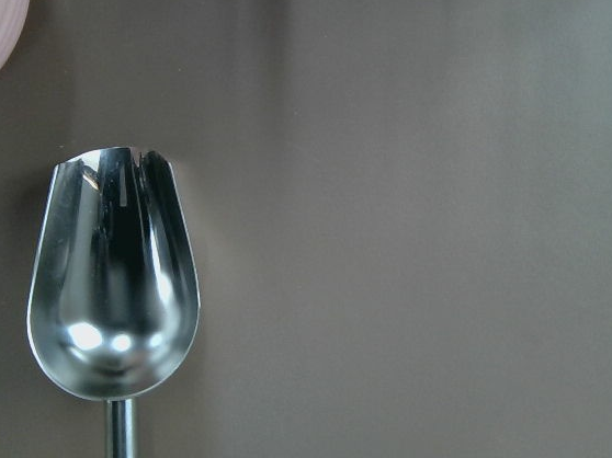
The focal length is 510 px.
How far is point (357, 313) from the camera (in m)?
0.339
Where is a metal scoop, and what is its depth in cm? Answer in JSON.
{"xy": [113, 309], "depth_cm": 30.4}
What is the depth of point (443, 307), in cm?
34.2
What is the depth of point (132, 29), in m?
0.324
